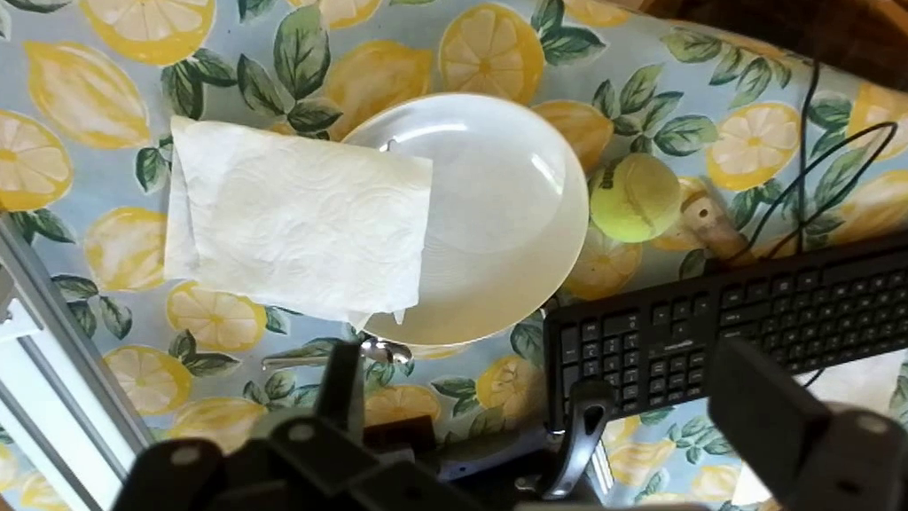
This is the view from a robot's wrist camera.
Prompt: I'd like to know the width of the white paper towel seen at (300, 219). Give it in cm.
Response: approx. 19.0 cm

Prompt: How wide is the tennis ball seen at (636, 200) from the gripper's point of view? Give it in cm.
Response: approx. 6.5 cm

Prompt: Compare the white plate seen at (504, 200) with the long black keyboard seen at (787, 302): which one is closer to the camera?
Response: the white plate

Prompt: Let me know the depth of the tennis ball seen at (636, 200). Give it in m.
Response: approx. 0.468 m

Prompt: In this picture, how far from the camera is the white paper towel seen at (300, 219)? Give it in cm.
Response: approx. 46.6 cm

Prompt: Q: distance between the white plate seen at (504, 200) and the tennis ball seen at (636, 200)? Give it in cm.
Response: approx. 9.8 cm

